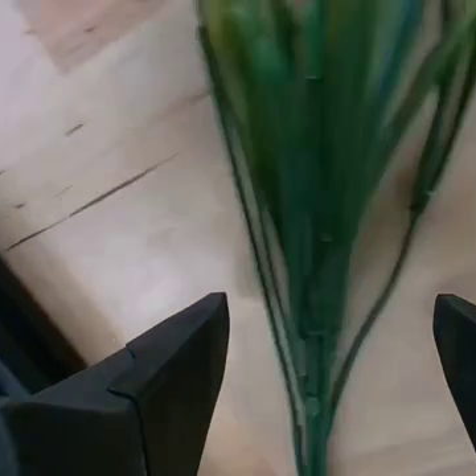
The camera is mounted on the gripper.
to reach the green stems at (315, 198) the gripper should move how much each direction in its frame
Tell me briefly.
About 0.006 meters left, 0.030 meters up and 0.004 meters forward.
